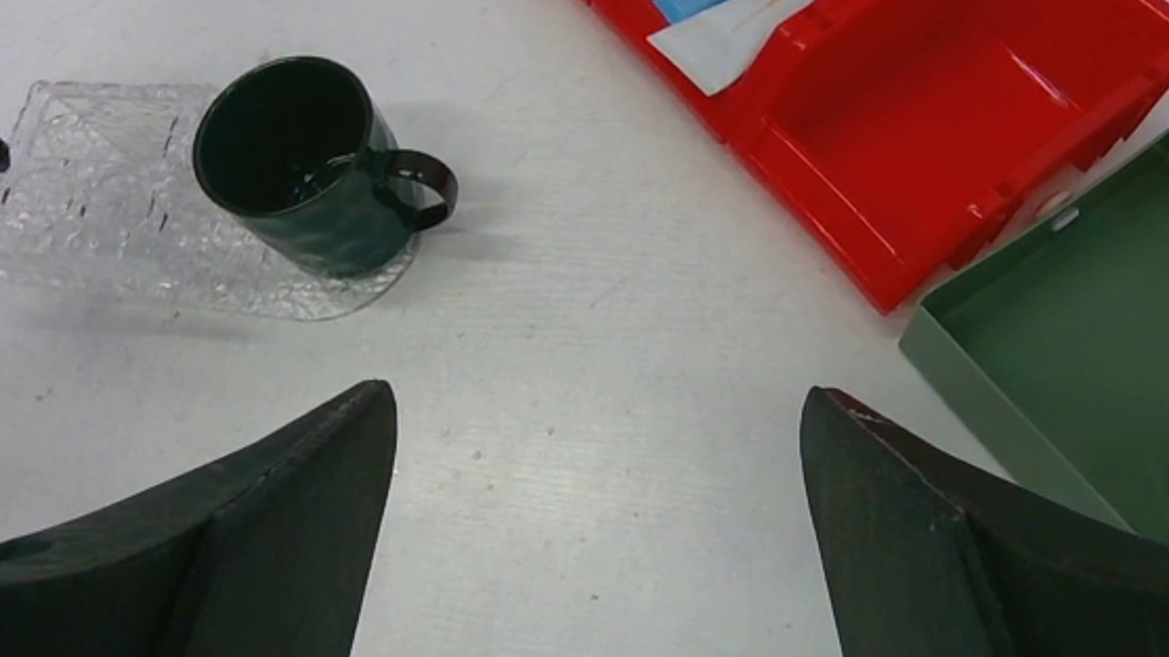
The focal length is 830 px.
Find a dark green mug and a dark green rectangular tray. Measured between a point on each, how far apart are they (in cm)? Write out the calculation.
Dark green mug: at (301, 158), depth ≈ 45.0 cm
Dark green rectangular tray: at (1079, 347), depth ≈ 38.8 cm
Difference across the image ≈ 40.3 cm
Depth difference = 45.0 - 38.8 = 6.2 cm
Straight-line distance = √(difference across the image² + depth difference²) = √(40.3² + 6.2²) = 40.8 cm
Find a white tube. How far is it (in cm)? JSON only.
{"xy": [710, 47], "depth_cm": 41.7}
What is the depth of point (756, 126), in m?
0.405
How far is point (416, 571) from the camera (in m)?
0.389
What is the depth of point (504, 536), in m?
0.391
